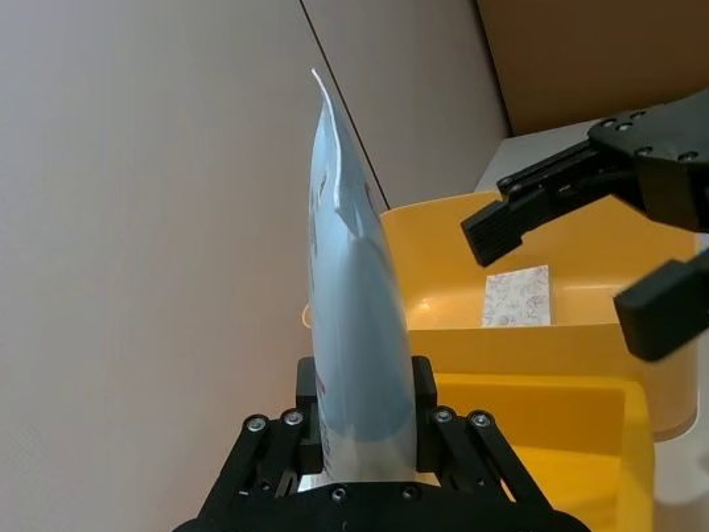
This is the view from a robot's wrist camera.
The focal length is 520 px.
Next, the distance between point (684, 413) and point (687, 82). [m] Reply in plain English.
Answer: The vector from point (684, 413) to point (687, 82) has a length of 0.638 m.
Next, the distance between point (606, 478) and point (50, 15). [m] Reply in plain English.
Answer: The vector from point (606, 478) to point (50, 15) has a length of 0.456 m.
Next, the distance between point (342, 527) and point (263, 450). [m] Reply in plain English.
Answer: The vector from point (342, 527) to point (263, 450) has a length of 0.038 m.
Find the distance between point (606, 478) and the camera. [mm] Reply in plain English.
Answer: From where the picture was taken, point (606, 478) is about 349 mm away.
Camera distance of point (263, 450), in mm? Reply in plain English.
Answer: Along the camera's viewing axis, point (263, 450) is 149 mm out.
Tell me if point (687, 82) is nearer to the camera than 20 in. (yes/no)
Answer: no
